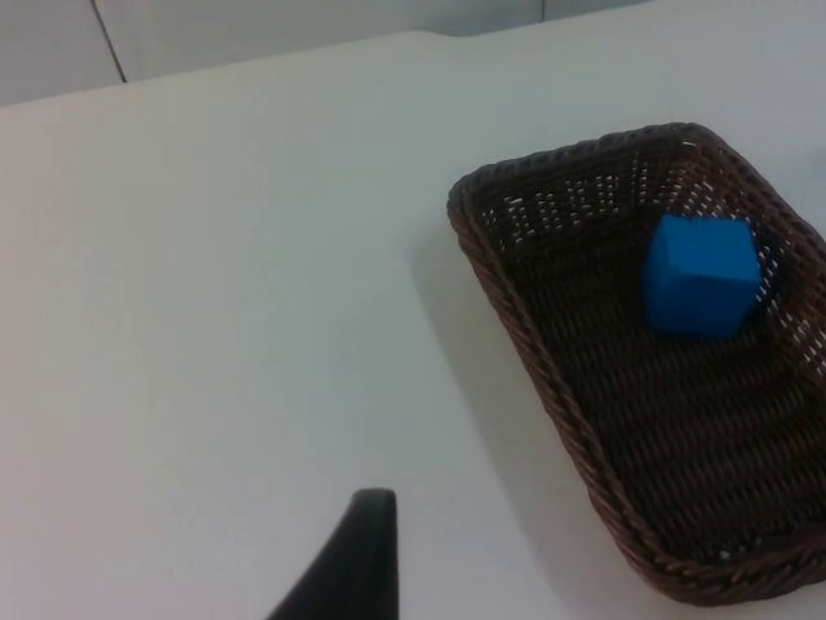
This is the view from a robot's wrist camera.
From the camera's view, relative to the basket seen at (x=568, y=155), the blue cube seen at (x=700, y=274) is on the right.
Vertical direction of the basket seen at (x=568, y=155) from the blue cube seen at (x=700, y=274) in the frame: up
